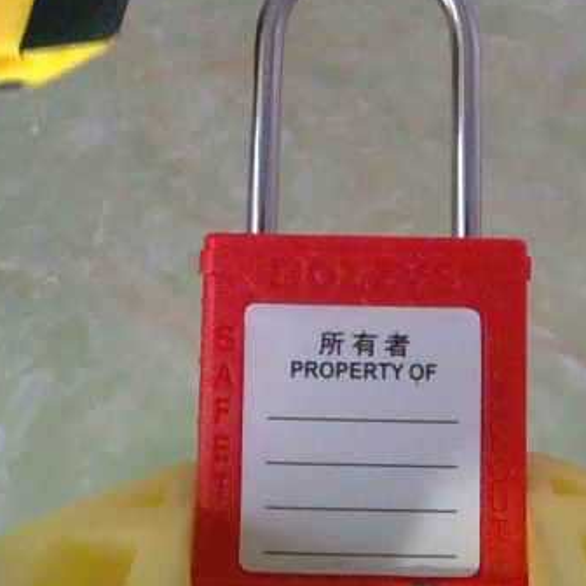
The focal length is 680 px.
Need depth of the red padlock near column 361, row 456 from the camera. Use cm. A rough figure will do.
Somewhere near 8 cm.
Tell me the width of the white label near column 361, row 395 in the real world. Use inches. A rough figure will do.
1 in or so.
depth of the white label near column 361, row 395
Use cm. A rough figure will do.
8 cm.
